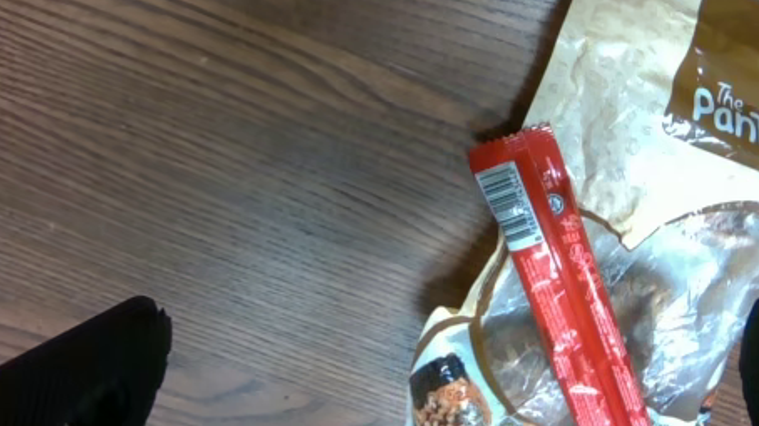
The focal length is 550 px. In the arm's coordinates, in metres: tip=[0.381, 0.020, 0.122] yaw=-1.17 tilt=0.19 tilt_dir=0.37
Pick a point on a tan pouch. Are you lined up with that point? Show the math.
Tan pouch: at (711, 152)
Spot straight below the gripper: (441, 138)
Offset right in the image ≈ 0.096 m
Offset up in the image ≈ 0.003 m
Image right, in the arm's axes = (cos(yaw), sin(yaw)) = (cos(-1.17), sin(-1.17)) = (0.390, -0.921)
Image up, in the arm's axes = (-sin(yaw), cos(yaw)) = (0.921, 0.390)
Move = offset right * image right + offset up * image up = 0.096 * (0.390, -0.921) + 0.003 * (0.921, 0.390) = (0.040, -0.087) m
Goal = tip + move = (0.381, 0.020) + (0.040, -0.087) = (0.421, -0.067) m
Length of the move = sqrt(0.040^2 + (-0.087)^2) = 0.096 m
Lined up (within 0.02 m)? 0.096 >= 0.02, so no
